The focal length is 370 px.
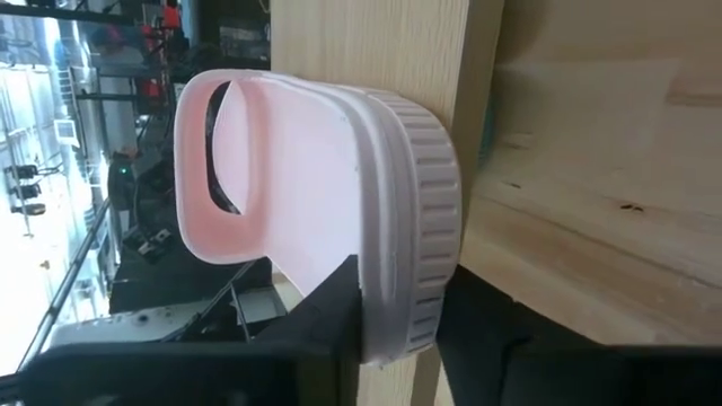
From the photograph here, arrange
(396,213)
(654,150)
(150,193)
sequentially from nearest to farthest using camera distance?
(396,213), (654,150), (150,193)

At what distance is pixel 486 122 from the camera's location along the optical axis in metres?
0.283

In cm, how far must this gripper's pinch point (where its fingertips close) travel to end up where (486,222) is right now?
19.8

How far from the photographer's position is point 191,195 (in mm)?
201

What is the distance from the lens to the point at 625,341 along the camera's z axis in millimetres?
200

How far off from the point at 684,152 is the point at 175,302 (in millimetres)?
4409

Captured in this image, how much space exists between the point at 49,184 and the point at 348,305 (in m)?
4.434

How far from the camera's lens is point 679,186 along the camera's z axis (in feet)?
0.570

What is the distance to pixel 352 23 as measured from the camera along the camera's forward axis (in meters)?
0.145

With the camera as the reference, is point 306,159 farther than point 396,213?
Yes

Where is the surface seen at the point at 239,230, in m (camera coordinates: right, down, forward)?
(-0.069, 0.015, 0.210)

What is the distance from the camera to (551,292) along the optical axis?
0.788 ft

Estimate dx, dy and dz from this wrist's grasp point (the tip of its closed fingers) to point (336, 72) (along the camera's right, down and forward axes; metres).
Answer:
(-0.021, -0.076, 0.053)

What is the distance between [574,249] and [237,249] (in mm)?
201

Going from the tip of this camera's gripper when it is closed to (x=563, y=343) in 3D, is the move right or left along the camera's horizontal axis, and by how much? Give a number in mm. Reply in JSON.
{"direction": "right", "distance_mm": 21}

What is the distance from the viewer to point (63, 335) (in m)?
3.400

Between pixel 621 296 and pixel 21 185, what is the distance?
446.0 cm

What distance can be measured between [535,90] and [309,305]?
22.9 centimetres

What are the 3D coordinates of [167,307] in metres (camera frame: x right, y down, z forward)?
(-2.074, 1.104, 3.916)

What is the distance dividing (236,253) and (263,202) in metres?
0.032

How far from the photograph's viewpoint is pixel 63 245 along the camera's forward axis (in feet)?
11.691

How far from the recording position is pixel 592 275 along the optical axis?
21.4cm

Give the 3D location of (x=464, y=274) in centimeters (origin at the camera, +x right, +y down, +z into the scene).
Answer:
(2.5, 1.7, 9.0)

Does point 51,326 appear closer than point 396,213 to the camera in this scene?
No

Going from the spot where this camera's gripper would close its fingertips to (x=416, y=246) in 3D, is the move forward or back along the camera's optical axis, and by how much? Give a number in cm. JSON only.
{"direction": "back", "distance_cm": 2.5}

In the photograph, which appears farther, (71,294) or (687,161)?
(71,294)

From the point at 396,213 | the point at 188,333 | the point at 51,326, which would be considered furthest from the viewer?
the point at 51,326
